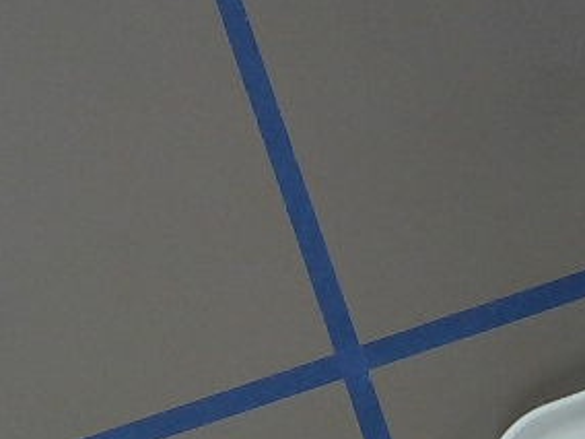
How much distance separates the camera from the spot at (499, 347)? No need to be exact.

The distance from the camera to the spot at (499, 347) is 0.36 m.

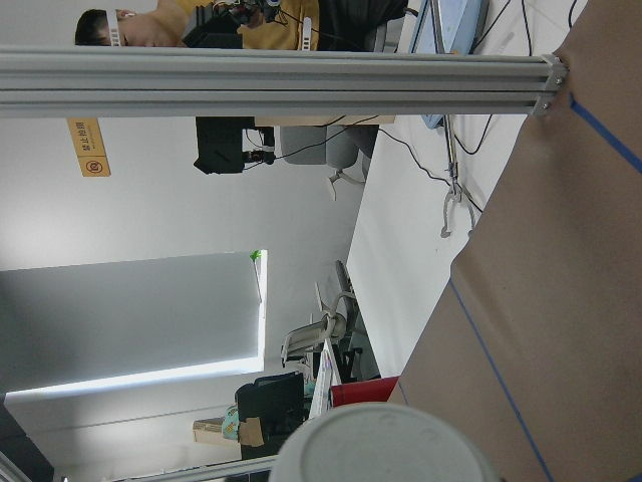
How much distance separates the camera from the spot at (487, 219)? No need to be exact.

The distance from the camera to the spot at (487, 219) is 0.73 m.

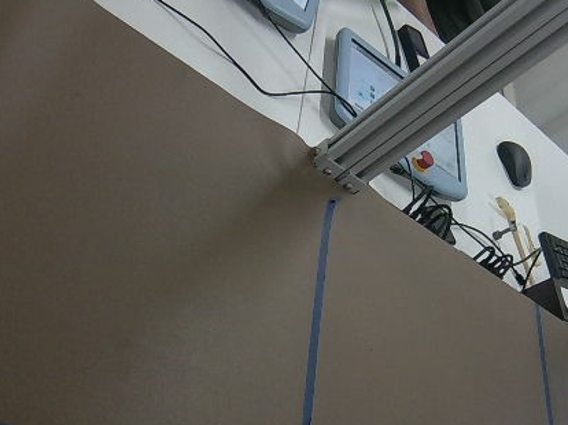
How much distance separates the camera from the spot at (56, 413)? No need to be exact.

The distance from the camera to the spot at (56, 413) is 0.42 m.

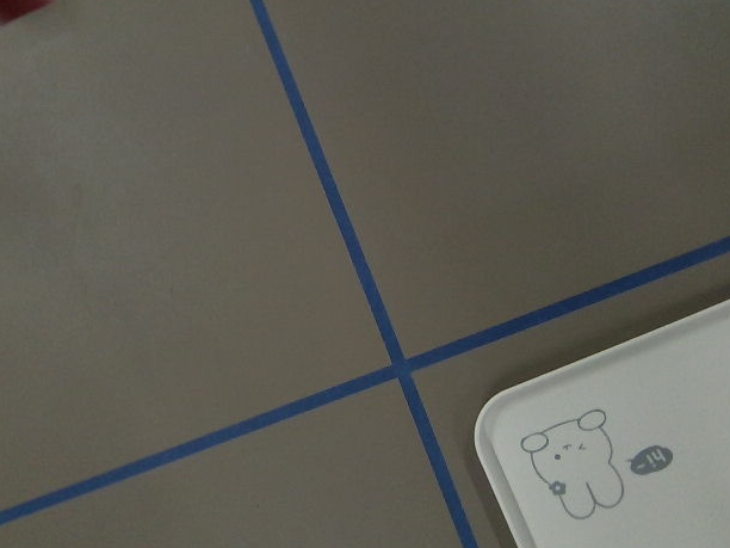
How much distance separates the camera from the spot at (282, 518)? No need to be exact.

The distance from the camera to the spot at (282, 518) is 0.40 m.

